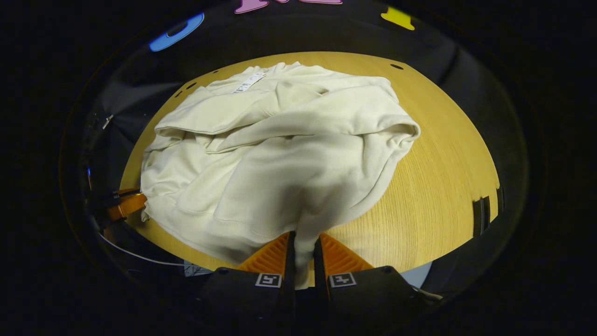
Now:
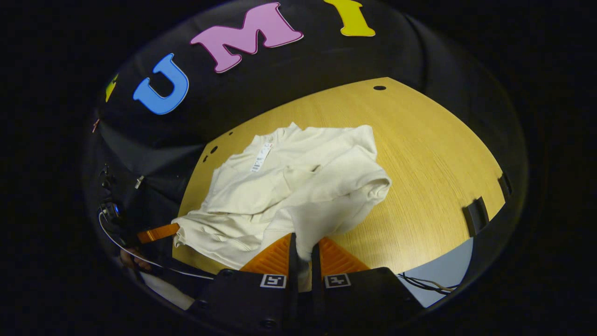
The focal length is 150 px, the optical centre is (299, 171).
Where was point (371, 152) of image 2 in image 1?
[393, 98]
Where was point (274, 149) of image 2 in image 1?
[266, 78]
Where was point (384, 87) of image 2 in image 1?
[401, 68]
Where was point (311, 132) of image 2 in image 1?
[318, 71]
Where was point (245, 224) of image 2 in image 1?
[197, 154]
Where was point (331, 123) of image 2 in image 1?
[341, 72]
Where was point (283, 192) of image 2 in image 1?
[269, 108]
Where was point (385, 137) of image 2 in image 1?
[400, 98]
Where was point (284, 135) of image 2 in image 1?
[284, 68]
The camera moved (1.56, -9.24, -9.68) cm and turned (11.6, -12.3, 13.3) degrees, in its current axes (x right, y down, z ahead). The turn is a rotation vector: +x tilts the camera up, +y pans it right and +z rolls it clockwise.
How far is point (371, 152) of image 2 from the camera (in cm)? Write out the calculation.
In image 1: (393, 98)
Lens distortion: too large to triangulate
Estimated depth ≈ 27.1 cm
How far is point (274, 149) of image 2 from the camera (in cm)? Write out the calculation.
In image 1: (266, 78)
Lens distortion: too large to triangulate
Estimated depth ≈ 45.6 cm
